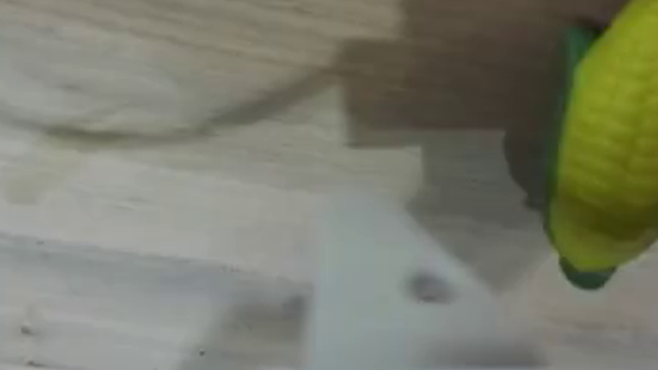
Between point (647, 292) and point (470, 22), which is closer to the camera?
point (470, 22)

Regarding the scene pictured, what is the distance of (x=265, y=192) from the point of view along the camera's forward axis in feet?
0.662

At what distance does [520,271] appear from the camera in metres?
0.215

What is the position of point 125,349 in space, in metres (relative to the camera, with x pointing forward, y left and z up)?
(0.257, 0.068, -0.056)

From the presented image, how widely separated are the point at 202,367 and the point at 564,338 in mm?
127

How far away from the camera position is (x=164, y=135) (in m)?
0.192

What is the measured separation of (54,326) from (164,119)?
0.102m

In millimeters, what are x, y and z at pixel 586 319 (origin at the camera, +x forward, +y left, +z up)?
(227, -85, -45)

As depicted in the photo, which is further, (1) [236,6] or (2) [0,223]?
(2) [0,223]

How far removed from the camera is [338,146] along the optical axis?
0.617 ft

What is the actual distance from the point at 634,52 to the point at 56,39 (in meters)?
0.137

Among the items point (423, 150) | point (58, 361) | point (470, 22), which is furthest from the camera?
point (58, 361)

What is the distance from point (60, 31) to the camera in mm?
174

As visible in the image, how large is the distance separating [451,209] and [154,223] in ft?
0.284

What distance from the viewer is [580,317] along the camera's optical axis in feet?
0.744

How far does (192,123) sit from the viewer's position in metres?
0.188

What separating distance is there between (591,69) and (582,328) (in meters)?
0.106

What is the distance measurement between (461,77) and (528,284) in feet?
0.271

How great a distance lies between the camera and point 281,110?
18.2 cm

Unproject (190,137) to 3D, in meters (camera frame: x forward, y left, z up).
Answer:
(0.191, 0.036, 0.013)

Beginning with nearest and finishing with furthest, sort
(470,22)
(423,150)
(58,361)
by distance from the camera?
1. (470,22)
2. (423,150)
3. (58,361)

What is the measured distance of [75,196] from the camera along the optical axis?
210mm

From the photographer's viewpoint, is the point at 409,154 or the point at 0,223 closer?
the point at 409,154
